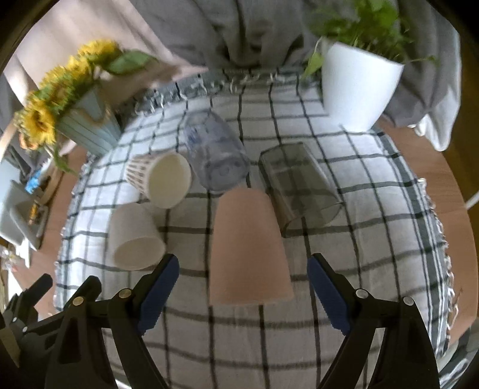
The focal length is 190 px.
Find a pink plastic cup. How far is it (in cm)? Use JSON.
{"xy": [248, 248], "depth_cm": 14.3}
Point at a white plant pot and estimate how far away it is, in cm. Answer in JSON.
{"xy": [359, 87], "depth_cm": 18.7}
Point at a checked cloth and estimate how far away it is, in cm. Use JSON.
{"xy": [374, 191], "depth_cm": 21.2}
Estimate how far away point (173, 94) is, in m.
0.372
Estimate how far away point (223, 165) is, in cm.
20.4
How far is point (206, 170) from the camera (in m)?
0.202
